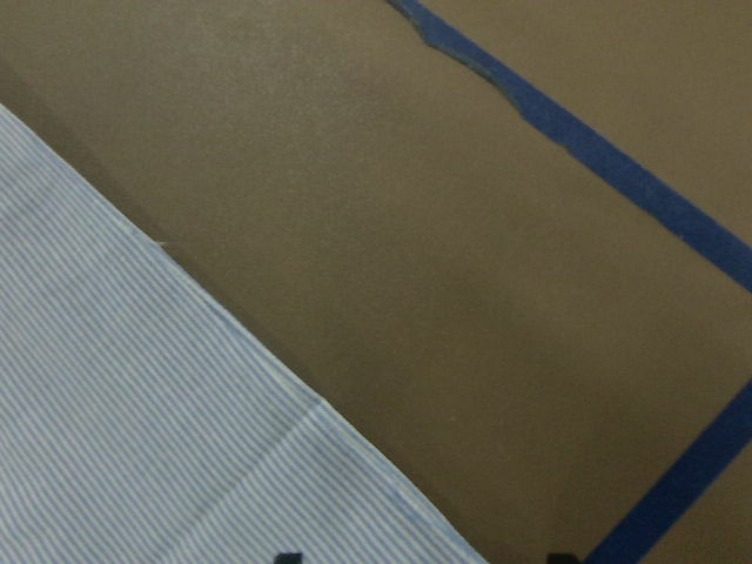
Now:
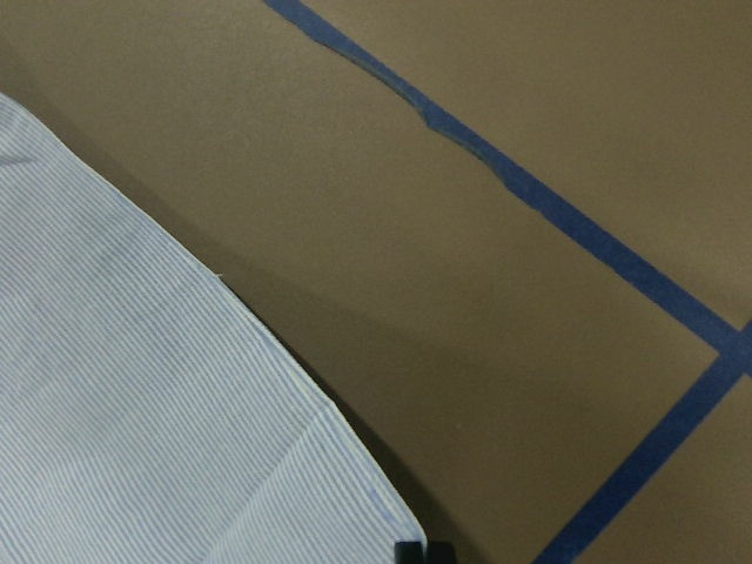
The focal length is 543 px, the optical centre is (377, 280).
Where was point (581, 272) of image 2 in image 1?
[617, 225]
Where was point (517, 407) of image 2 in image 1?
[534, 400]
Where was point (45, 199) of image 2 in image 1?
out of view
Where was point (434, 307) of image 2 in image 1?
[427, 270]
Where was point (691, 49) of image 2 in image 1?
out of view
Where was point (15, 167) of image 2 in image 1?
out of view
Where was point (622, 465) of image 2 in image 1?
[674, 479]
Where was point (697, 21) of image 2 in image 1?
out of view
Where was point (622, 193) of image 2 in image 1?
[668, 127]
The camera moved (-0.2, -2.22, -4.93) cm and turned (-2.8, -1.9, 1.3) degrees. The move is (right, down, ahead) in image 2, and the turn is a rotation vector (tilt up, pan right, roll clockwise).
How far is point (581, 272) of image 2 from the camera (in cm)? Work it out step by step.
Match in image 1: (617, 225)
Lens distortion: small
Corrected for the turn = (617, 225) rotated by (2.8, 1.9, -1.3) degrees = (639, 191)
Disparity in y = 191 - 272 = -81 px
Pixels from centre = 191 - 280 = -89 px
Depth = (focal length * move down - pixels from centre * move ahead) / disparity = (543 * (-2.22) - (-89) * (-4.93)) / (-81) = (-1205.46 - 438.77) / (-81) = -1644.23 / (-81) = 20.3 cm
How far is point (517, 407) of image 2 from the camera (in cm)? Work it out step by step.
Match in image 1: (534, 400)
Lens distortion: small
Corrected for the turn = (534, 400) rotated by (2.8, 1.9, -1.3) degrees = (555, 370)
Disparity in x = 555 - 517 = 38 px
Pixels from centre = 555 - 377 = 178 px
Depth = (focal length * move right - pixels from centre * move ahead) / disparity = (543 * (-0.2) - 178 * (-4.93)) / 38 = (-108.6 - (-877.54)) / 38 = 768.94 / 38 = 20.2 cm
